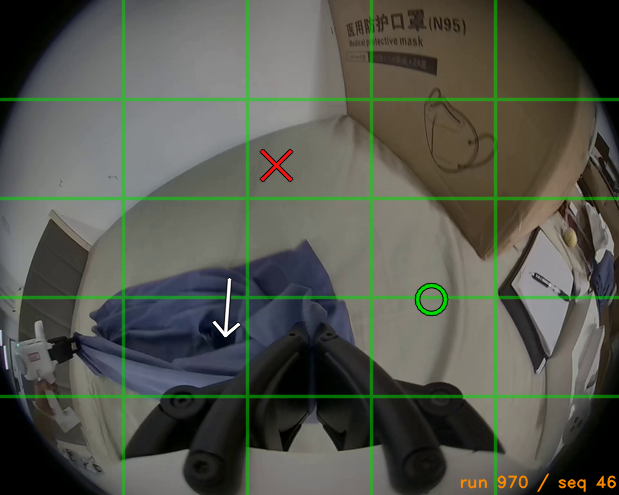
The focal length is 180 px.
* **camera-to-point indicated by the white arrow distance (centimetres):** 19.1
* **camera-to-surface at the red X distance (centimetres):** 37.8
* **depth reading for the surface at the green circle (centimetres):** 17.7
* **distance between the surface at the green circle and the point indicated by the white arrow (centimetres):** 24.8
